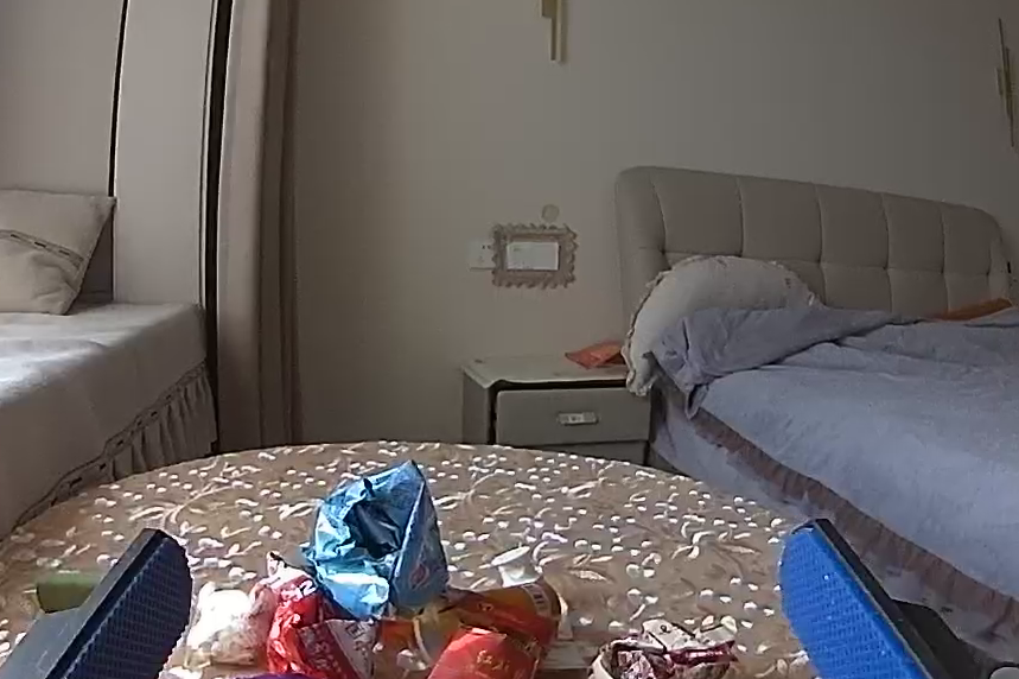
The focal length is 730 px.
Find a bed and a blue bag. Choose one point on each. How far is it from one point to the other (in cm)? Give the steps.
Bed: pixel (1018, 457), depth ≈ 94.8 cm
Blue bag: pixel (373, 534), depth ≈ 38.3 cm
Difference across the image ≈ 94.1 cm
Depth difference = 94.8 − 38.3 = 56.5 cm
Distance = √(difference across the image² + depth difference²) = √(94.1² + 56.5²) = 109.8 cm
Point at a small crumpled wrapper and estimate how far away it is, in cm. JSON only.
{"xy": [664, 673], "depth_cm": 35.4}
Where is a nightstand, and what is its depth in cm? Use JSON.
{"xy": [561, 406], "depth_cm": 194.4}
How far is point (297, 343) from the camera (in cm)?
216.9
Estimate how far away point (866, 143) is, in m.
2.494
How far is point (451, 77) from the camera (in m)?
2.170
